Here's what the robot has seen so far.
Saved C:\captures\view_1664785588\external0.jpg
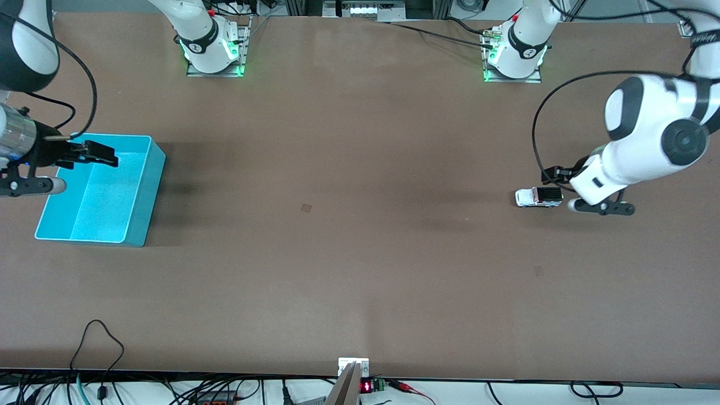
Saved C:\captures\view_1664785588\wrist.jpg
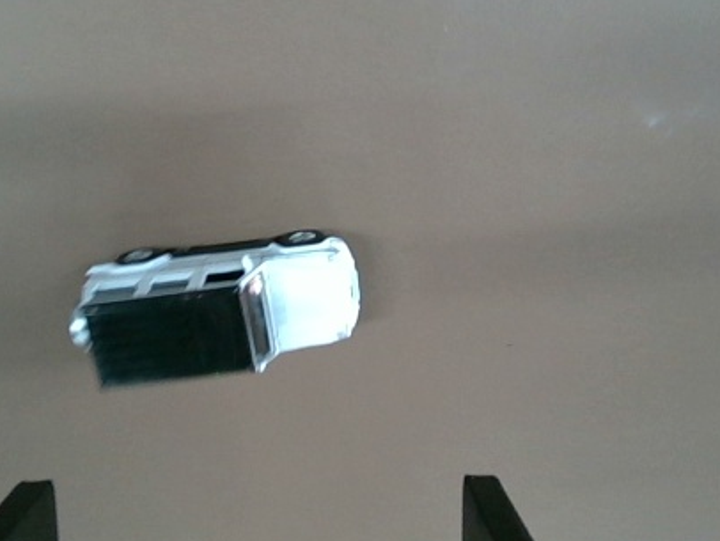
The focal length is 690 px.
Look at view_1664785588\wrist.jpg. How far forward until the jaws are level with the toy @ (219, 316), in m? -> 0.119 metres
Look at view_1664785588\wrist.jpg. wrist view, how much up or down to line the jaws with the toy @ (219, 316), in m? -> Up: 0.017 metres
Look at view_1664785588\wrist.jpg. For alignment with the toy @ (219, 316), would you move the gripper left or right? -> Left
